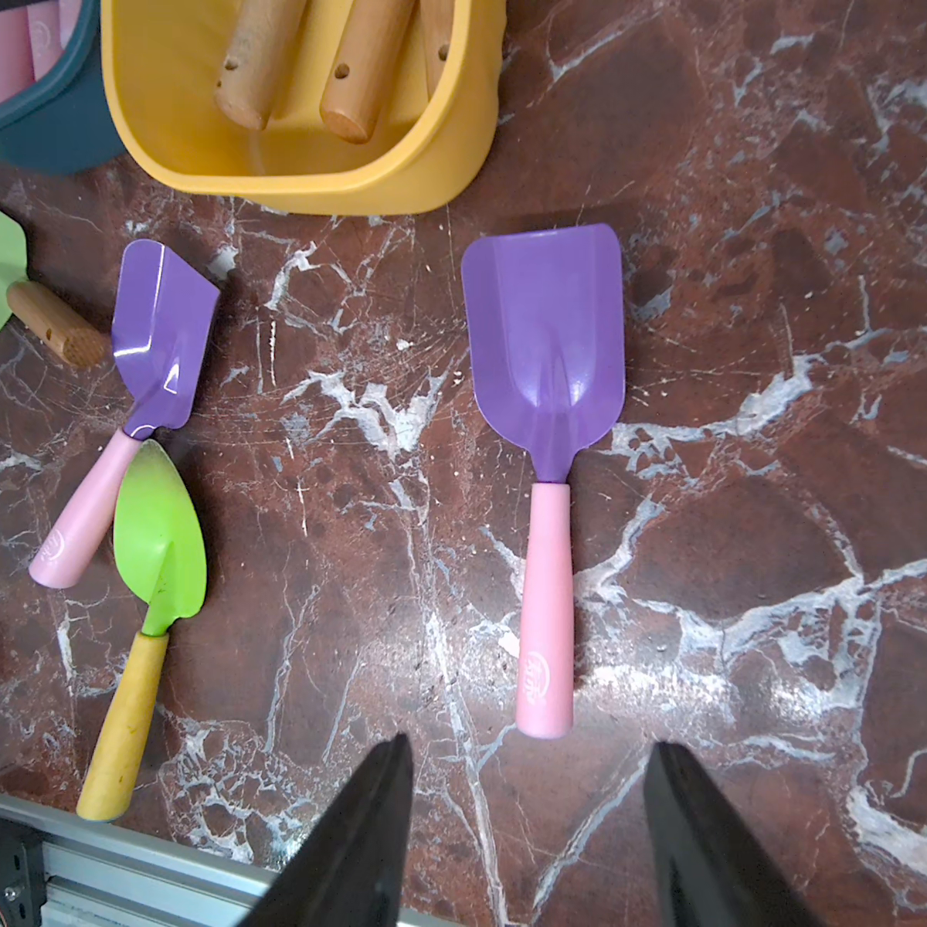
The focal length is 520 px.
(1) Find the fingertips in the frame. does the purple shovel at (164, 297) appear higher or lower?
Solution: Higher.
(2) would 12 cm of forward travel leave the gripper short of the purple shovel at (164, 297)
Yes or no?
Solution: Yes.
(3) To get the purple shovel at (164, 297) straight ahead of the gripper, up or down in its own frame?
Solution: Up.
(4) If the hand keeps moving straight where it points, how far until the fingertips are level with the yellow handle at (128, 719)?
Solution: 14.8 cm.
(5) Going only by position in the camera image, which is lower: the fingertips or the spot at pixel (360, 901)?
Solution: The spot at pixel (360, 901).
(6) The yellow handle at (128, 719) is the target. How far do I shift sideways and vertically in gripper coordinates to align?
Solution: Left: 23.7 cm, down: 17.4 cm.
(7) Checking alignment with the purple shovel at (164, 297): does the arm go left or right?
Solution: Left.
